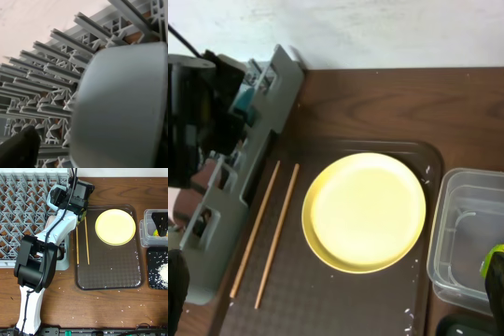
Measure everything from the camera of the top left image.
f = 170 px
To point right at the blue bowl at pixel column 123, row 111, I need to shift 0.017 m to the right and 0.024 m up.
